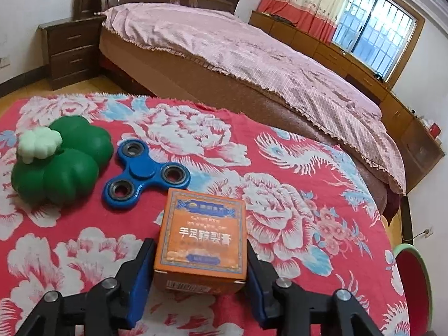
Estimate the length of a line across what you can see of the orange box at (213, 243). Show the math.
Actual size ≈ 4.2 cm
Opposite edges: (159, 237), (246, 247)
Apparent size = sqrt((246 - 159)^2 + (247 - 237)^2) = 88 px
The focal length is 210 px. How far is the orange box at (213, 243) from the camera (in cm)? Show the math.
Distance from the camera = focal length * actual size / apparent size = 210 * 4.2 / 88 = 10.0 cm
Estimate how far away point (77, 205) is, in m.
0.139
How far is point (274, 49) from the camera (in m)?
1.186
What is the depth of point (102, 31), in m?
0.995
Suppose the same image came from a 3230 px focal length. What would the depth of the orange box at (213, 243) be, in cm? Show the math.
Distance from the camera = focal length * actual size / apparent size = 3230 * 4.2 / 88 = 154.2 cm
